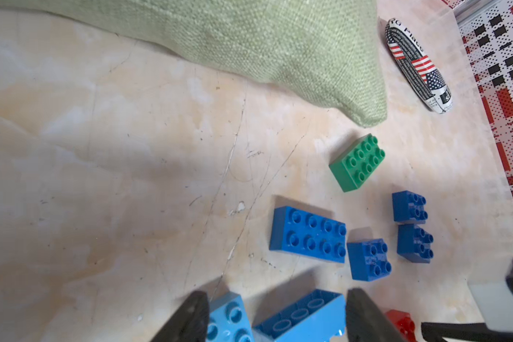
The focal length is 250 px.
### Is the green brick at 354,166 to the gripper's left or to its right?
The green brick at 354,166 is positioned to the gripper's right.

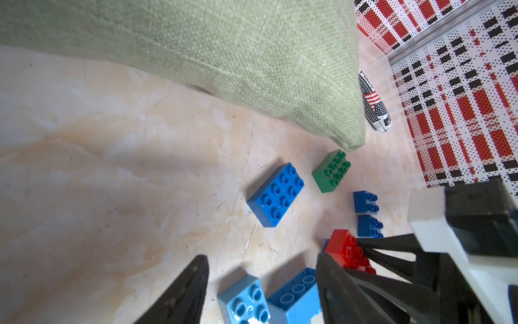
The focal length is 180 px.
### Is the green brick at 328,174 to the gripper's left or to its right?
The green brick at 328,174 is positioned to the gripper's right.

